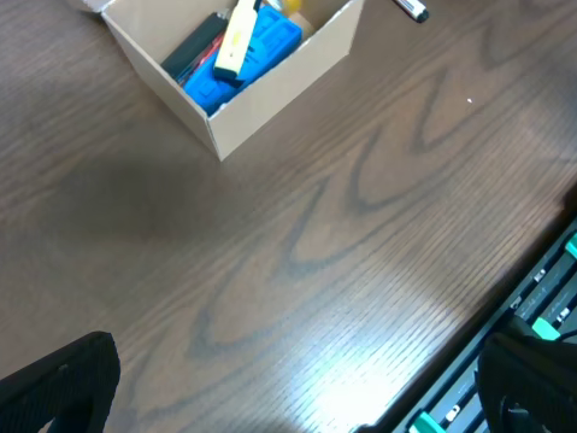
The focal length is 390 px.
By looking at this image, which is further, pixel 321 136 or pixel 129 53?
pixel 321 136

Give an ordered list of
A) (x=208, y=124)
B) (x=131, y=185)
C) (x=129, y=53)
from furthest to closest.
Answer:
1. (x=131, y=185)
2. (x=129, y=53)
3. (x=208, y=124)

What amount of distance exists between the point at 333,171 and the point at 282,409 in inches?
9.27

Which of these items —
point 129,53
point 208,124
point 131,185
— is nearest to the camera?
point 208,124

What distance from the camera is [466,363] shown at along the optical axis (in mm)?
355

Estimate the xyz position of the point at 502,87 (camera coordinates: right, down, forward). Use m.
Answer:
(0.245, -0.147, 0.440)

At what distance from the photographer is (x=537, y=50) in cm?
45.3

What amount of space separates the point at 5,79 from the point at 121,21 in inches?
6.66

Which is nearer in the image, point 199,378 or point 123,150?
point 199,378

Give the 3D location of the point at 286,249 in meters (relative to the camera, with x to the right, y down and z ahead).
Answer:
(-0.002, 0.032, 0.390)

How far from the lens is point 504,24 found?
1.505ft

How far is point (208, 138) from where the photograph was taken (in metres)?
0.35

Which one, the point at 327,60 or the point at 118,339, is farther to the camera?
the point at 327,60

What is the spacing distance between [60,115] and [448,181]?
41.6cm

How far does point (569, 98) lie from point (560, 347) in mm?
301

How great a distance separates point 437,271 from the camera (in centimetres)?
39.1

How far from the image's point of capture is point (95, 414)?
8.7 centimetres

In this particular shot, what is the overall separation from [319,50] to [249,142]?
0.380 feet

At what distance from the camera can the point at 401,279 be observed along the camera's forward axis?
388mm

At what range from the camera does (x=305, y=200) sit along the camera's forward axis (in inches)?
15.83

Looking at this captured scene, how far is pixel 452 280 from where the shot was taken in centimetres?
39.0

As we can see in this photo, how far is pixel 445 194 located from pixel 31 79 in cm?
45.8

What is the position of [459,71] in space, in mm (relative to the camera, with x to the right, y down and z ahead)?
(196, -165, 442)
